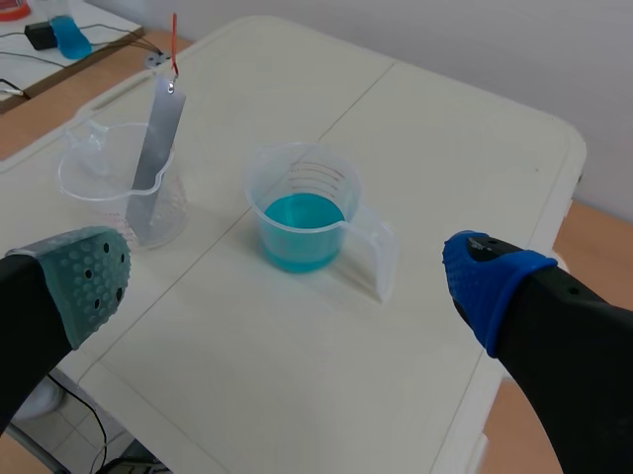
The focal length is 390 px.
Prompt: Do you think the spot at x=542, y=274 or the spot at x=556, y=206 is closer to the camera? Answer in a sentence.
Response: The spot at x=542, y=274 is nearer the lens.

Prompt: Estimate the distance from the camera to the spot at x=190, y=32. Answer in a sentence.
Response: That's 94.0 cm.

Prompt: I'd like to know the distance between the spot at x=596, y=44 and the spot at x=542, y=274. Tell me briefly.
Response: 60.6 cm

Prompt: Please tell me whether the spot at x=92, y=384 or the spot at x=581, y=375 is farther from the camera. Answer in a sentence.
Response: The spot at x=92, y=384 is deeper.

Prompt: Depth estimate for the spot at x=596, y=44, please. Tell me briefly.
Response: Looks like 52.0 cm.

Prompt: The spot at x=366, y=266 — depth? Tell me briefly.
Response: Looks like 35.4 cm.

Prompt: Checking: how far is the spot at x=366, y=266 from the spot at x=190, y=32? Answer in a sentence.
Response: They're about 86.8 cm apart.

